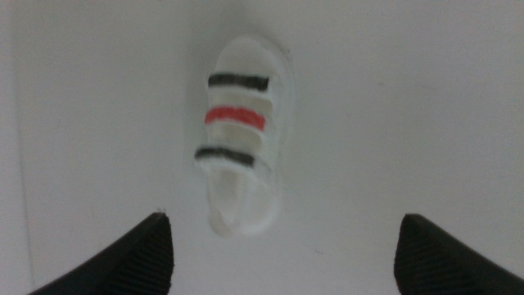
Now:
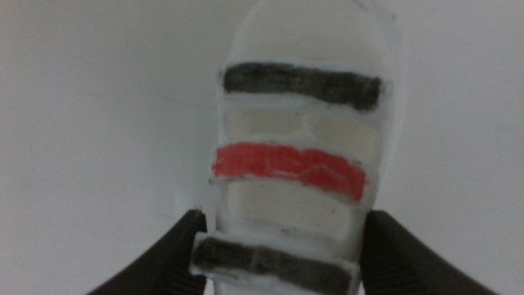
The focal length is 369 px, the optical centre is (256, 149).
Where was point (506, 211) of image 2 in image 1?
[342, 155]
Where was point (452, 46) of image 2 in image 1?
[311, 77]
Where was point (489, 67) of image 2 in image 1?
[327, 86]
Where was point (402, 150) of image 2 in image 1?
[294, 126]
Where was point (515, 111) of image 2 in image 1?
[341, 107]
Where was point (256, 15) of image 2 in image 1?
[223, 65]
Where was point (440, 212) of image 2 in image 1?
[313, 157]
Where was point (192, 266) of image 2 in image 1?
on the gripper
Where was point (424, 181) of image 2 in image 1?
[305, 142]
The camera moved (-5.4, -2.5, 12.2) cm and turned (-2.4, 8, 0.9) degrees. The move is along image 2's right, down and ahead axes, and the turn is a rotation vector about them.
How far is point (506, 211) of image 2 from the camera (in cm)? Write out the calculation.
Same point in image 1: (342, 155)
Lens distortion: small
With the camera's turn undone = (342, 155) rotated by (2.4, -8, -0.9) degrees = (289, 139)
Parallax in x = 289 − 506 = -217 px
Pixels from centre = 289 − 256 = 33 px
Depth = (focal length × move right − pixels from centre × move ahead) / parallax = (369 × (-5.4) − 33 × 12.2) / (-217) = (-1992.6 − 402.6) / (-217) = -2395.2 / (-217) = 11.0 cm
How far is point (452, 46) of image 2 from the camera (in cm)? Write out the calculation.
Same point in image 1: (311, 77)
Lens distortion: small
With the camera's turn undone = (311, 77) rotated by (2.4, -8, -0.9) degrees = (258, 61)
Parallax in x = 258 − 452 = -194 px
Pixels from centre = 258 − 256 = 2 px
Depth = (focal length × move right − pixels from centre × move ahead) / parallax = (369 × (-5.4) − 2 × 12.2) / (-194) = (-1992.6 − 24.4) / (-194) = -2017 / (-194) = 10.4 cm
